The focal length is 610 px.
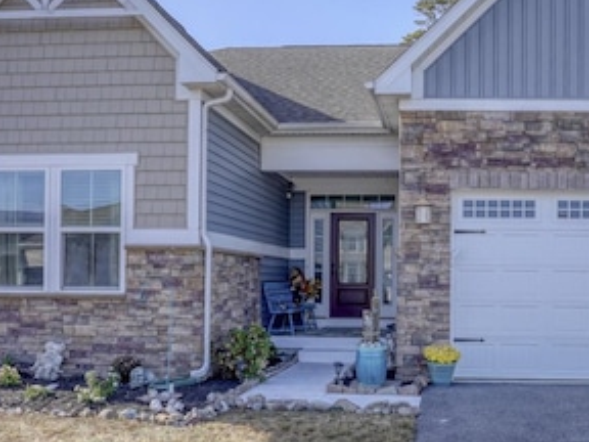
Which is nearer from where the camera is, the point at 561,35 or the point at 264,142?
the point at 561,35

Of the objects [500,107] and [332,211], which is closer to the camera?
[500,107]

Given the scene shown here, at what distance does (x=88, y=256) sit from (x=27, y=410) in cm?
222

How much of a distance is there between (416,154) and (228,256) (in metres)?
3.19

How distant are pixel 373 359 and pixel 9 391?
441 centimetres

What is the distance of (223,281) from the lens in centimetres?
927

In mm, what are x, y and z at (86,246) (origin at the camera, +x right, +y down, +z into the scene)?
(-2687, 373, 8917)

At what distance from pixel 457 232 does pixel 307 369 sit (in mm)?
3118

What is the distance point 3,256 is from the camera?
30.3ft

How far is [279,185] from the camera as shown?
12.0 meters

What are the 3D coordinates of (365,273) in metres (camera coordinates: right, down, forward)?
(1.46, 1.06, 12.26)

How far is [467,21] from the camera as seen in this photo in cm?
828

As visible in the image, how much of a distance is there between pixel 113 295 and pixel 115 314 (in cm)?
25

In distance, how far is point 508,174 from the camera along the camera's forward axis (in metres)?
8.02

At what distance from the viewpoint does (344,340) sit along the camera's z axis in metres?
10.3

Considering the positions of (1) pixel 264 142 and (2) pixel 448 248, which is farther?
(1) pixel 264 142

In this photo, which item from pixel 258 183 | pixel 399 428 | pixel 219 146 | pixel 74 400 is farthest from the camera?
pixel 258 183

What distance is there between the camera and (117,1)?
29.1 ft

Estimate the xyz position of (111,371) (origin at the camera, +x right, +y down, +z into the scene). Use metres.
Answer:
(-2.28, 1.96, 8.39)

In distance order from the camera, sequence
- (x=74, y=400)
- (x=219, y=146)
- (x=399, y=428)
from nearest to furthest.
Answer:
(x=399, y=428) → (x=74, y=400) → (x=219, y=146)

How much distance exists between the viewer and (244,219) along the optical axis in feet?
33.3

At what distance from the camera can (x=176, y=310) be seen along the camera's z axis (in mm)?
8443

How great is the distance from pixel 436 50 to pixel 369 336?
400 cm
